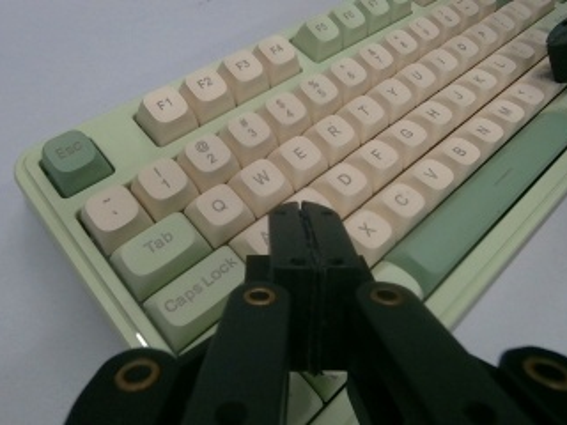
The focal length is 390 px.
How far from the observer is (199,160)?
5.26 inches

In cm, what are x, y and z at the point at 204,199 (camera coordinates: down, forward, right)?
(-0.4, 12.8, -2.7)

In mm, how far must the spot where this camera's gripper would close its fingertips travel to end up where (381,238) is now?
35

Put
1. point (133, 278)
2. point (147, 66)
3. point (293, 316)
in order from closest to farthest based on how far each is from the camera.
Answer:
point (293, 316)
point (133, 278)
point (147, 66)

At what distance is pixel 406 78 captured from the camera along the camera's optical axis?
17.7 cm

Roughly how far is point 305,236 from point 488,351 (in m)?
0.100

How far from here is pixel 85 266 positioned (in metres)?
0.116

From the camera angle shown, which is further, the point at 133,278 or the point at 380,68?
the point at 380,68

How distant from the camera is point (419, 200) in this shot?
14.0 centimetres

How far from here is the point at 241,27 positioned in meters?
0.240

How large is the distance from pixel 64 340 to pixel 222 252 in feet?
0.214

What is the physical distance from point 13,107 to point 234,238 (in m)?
0.147

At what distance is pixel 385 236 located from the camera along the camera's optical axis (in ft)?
0.429

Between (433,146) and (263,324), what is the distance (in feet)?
0.429

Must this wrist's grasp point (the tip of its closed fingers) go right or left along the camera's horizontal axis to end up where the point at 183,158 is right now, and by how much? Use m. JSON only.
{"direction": "left", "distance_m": 0.038}

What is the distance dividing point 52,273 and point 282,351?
120 mm

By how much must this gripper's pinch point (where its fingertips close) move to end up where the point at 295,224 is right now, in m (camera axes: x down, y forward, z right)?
(-0.005, -0.024, 0.000)

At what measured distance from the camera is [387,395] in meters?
0.063

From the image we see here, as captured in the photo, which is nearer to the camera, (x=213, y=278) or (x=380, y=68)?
(x=213, y=278)

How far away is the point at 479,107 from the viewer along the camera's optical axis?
7.11 inches

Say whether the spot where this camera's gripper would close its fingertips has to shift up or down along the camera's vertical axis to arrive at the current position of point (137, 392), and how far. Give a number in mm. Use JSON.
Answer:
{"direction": "down", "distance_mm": 18}

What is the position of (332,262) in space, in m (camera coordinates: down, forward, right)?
(0.010, 0.078, 0.010)

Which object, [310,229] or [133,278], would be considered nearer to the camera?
[310,229]

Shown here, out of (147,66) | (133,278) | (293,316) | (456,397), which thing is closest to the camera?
(456,397)

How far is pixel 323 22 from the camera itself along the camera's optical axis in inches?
7.15

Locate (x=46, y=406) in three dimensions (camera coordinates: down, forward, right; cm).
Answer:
(6.2, 11.7, -7.5)

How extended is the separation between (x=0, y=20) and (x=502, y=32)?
0.288m
